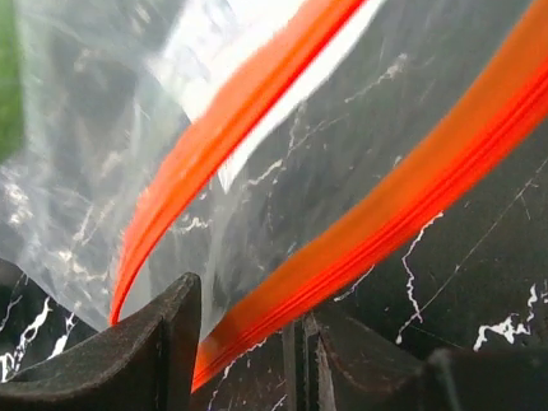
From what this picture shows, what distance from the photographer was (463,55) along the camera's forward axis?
0.535 ft

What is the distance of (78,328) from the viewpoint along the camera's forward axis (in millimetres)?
281

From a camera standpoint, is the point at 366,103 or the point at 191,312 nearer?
the point at 191,312

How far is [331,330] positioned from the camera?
9.5 cm

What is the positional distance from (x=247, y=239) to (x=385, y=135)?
6.4 centimetres

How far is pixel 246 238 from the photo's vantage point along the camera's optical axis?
0.638 ft

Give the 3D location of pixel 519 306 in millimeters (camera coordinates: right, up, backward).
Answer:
(66, -27, -135)

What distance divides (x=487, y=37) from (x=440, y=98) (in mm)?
23

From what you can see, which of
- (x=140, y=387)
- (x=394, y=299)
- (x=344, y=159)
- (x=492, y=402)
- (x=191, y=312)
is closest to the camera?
(x=492, y=402)

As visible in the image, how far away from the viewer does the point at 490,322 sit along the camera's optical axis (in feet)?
0.46

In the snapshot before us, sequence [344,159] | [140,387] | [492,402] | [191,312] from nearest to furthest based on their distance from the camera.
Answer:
[492,402] < [140,387] < [191,312] < [344,159]

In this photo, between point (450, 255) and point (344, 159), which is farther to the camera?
point (344, 159)

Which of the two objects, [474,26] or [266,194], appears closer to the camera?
[474,26]

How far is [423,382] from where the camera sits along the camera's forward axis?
1.58 inches

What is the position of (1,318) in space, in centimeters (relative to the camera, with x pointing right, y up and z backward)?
(-19.5, -8.1, -35.2)

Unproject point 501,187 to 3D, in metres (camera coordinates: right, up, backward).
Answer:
(0.066, 0.005, -0.146)

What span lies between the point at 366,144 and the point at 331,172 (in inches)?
0.62

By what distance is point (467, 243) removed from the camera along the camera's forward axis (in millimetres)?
149

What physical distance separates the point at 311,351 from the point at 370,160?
86mm

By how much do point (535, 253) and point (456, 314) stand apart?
1.09 inches

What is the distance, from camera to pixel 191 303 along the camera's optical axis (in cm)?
13.7

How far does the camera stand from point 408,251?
0.527ft

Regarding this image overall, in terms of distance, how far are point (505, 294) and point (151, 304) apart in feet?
0.31
